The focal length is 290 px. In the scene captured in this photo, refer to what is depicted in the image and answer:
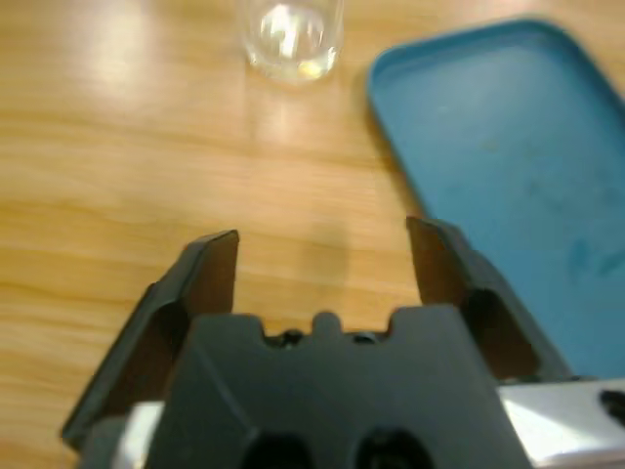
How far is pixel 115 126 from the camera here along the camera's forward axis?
0.17 meters

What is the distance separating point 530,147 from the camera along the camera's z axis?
183mm

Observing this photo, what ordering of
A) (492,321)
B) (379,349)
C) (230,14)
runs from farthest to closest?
1. (230,14)
2. (492,321)
3. (379,349)

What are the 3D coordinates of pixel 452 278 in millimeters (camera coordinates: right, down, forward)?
(39, 8, 86)

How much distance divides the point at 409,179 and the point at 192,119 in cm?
13.6

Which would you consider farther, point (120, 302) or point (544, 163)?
point (544, 163)

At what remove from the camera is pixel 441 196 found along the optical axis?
17.0 centimetres

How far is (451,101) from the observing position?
19.0cm

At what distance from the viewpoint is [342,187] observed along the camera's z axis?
0.17 metres

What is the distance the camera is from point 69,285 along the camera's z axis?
147 mm

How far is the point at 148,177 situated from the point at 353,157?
0.12m

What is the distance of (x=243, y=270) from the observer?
6.06 inches

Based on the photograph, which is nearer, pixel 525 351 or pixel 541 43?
pixel 525 351

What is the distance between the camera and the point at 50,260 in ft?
0.49

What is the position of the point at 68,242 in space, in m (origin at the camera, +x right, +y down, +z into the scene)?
(-0.133, -0.006, 0.153)

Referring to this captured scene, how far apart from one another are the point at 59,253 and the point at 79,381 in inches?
2.64

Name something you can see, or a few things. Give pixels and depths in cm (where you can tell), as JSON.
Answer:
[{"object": "tray", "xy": [508, 156], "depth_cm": 18.0}, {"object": "small clear glass", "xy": [290, 34]}]
